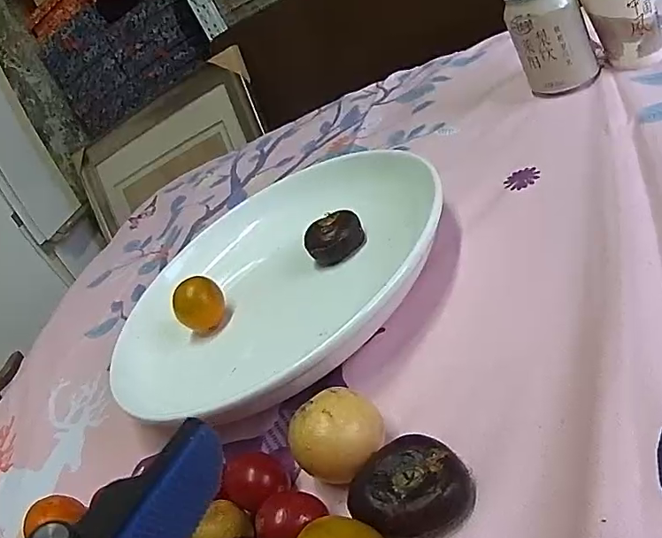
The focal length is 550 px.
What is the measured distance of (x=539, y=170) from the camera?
0.336 metres

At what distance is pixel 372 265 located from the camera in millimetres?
338

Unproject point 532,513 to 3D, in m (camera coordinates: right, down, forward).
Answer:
(0.067, 0.087, 0.168)

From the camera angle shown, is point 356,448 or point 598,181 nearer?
point 356,448

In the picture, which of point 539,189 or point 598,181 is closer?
point 598,181

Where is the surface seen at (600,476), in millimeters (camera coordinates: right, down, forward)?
(88, 71, 158)

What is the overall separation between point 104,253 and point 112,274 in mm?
120

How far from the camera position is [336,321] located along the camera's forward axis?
313 millimetres

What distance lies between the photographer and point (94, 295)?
0.600 m

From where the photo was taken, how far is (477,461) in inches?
7.85

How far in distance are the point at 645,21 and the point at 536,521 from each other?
1.280ft

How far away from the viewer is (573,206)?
286 mm

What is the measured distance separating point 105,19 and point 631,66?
1.512 meters

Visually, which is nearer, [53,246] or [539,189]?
[539,189]

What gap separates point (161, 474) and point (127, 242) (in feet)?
2.170

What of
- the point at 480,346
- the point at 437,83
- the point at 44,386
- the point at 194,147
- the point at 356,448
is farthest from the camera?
the point at 194,147

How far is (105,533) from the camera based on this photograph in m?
0.077

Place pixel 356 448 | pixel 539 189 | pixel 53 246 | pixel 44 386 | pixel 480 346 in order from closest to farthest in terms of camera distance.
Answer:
pixel 356 448, pixel 480 346, pixel 539 189, pixel 44 386, pixel 53 246

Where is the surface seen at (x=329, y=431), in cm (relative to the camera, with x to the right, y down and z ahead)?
(-0.2, 6.5, 21.2)

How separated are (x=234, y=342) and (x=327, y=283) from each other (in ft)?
0.242

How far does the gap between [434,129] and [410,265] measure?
9.67 inches

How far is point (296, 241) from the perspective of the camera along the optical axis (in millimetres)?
420

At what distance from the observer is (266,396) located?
10.11 inches
